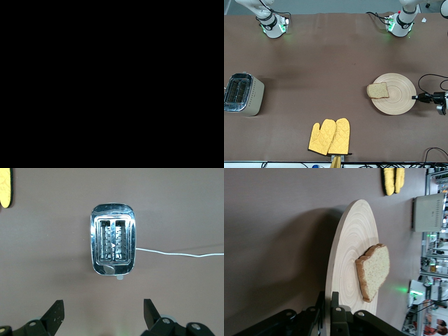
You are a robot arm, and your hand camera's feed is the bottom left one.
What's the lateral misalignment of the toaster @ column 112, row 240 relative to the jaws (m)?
Right: 0.014 m.
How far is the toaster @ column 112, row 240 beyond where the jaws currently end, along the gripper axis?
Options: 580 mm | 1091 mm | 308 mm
308 mm
